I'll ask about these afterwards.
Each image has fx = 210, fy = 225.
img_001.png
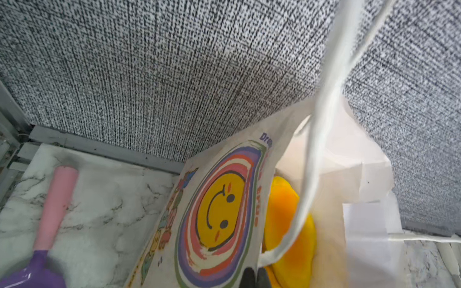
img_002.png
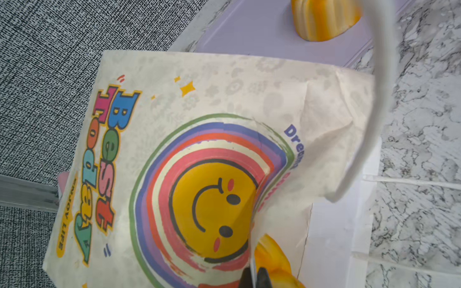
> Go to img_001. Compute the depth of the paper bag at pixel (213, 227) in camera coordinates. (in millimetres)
about 126mm
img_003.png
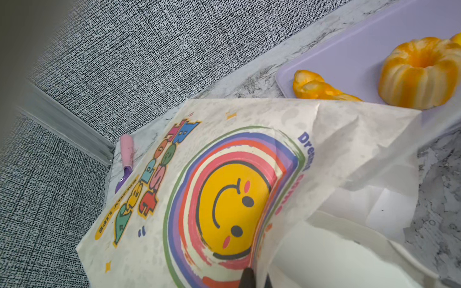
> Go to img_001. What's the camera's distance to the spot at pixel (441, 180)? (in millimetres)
about 373mm
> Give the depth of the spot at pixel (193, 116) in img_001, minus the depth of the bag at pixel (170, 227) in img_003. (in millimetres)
153mm
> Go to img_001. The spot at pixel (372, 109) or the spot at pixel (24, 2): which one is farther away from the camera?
the spot at pixel (372, 109)
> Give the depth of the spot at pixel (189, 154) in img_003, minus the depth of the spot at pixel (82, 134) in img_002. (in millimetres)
-29mm
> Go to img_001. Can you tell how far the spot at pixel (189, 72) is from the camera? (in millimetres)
about 244mm
